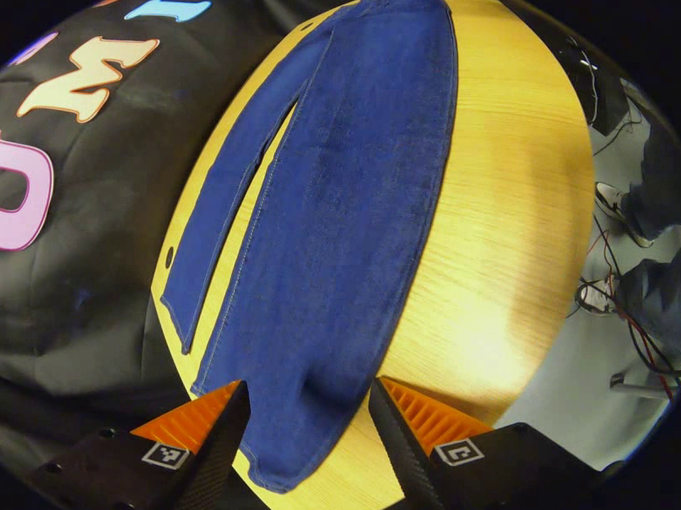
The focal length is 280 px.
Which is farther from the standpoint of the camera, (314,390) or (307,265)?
(307,265)

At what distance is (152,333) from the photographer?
26.55 inches

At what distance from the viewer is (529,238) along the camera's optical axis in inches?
4.21

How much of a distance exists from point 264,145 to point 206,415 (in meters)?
0.366

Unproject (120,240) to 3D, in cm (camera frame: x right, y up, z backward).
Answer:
(-59.2, 6.0, -55.6)

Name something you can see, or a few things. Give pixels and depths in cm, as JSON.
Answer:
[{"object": "jeans", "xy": [343, 221], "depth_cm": 19.4}]

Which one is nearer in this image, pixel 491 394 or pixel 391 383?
pixel 491 394

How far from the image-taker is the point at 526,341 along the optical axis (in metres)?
0.094

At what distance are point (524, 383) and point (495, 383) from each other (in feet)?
0.049

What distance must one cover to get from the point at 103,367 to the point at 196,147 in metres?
0.834

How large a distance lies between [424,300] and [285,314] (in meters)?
0.117

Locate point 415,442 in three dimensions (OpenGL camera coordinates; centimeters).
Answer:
(3.1, -7.6, -7.4)

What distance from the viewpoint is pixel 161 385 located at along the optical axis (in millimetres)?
700

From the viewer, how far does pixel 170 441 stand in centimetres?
6.1

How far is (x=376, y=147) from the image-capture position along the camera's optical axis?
192 mm

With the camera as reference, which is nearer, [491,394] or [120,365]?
[491,394]

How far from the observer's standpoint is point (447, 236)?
5.43 inches

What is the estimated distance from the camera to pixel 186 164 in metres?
0.653
